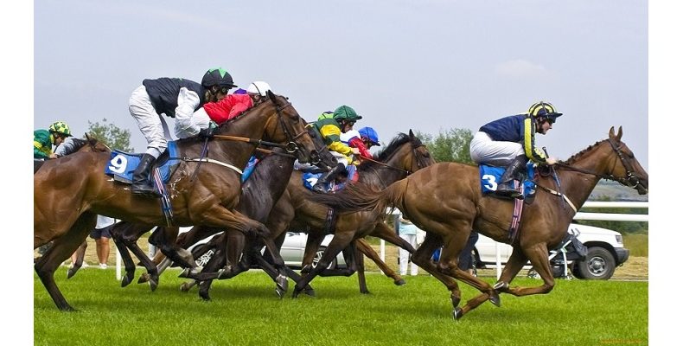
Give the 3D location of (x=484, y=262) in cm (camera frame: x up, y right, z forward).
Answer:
(-152, 243, 1614)

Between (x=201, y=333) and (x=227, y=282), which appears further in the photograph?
(x=227, y=282)

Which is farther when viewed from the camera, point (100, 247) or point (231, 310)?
point (100, 247)

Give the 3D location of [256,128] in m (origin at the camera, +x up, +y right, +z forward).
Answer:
(0.46, -0.88, 9.77)

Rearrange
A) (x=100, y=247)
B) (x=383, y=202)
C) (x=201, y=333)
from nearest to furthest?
(x=201, y=333) < (x=383, y=202) < (x=100, y=247)

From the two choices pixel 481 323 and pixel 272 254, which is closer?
pixel 481 323

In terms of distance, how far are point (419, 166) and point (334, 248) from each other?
1.61 m

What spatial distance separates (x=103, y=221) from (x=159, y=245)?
4616 millimetres

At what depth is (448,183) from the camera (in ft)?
31.4

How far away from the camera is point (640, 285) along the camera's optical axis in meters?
13.5

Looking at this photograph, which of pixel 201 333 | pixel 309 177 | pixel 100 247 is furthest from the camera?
pixel 100 247

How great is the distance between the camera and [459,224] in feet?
31.2

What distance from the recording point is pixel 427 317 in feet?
31.1

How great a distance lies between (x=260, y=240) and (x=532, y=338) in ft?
13.3

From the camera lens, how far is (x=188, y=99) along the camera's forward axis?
9.60 m

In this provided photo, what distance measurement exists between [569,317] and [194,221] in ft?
12.9

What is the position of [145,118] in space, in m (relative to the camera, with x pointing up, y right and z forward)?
(0.54, -1.97, 9.57)

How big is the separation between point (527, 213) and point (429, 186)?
1017mm

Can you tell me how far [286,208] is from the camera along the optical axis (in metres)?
11.6

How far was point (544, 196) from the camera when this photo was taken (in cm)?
959

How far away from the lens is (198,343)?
739 cm

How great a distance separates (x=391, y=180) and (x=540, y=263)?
3.06m

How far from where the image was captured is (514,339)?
797cm
